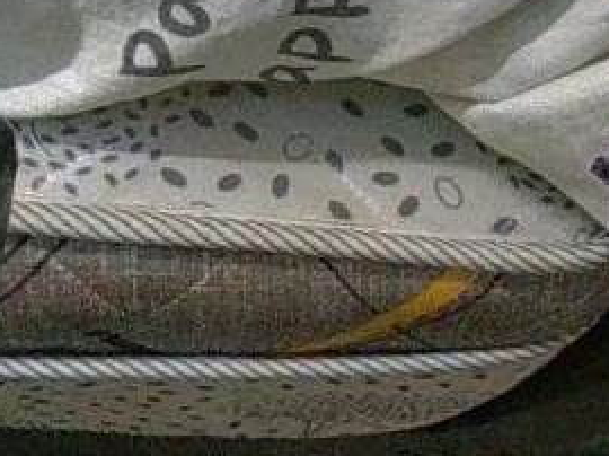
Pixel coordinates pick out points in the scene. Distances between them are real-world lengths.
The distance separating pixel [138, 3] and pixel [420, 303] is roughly 14.9 cm.
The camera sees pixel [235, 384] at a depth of 34.7 cm.
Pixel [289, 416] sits 41.4 cm from the camera.
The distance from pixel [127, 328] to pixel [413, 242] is 9.9 cm.
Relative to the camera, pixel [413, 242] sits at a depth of 30.7 cm.
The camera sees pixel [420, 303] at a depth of 32.6 cm.
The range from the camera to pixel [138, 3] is 23.9 cm.
